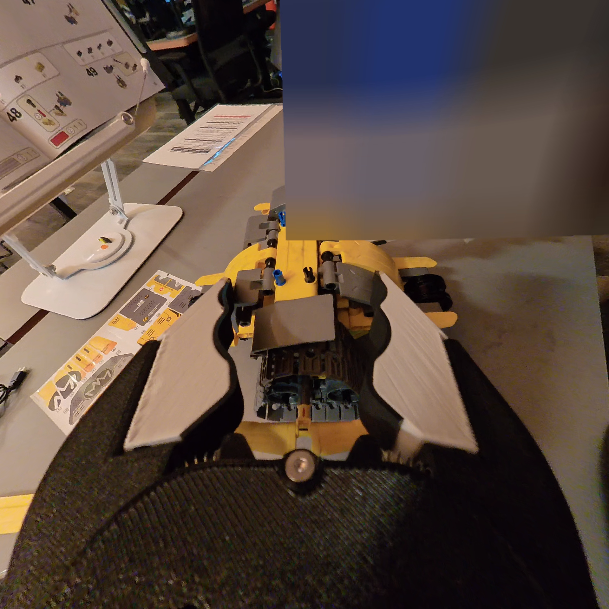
[request] Length of the straight line joining point (x=75, y=335) and point (x=283, y=411) (metres)?
[reply] 0.319 metres
[request] Estimate the distance from the camera to point (x=219, y=455). Give it in metres.
[reply] Maybe 0.068 metres.
[request] closer one? point (x=217, y=395) / point (x=2, y=487)
[reply] Point (x=217, y=395) is nearer the lens.
[request] Which is closer: point (x=283, y=411), point (x=491, y=325)?
[reply] It looks like point (x=283, y=411) is nearer.
[request] Work out how far point (x=53, y=360) is from the camera's viewpoint. Give it in metres.
[reply] Close to 0.298 metres.
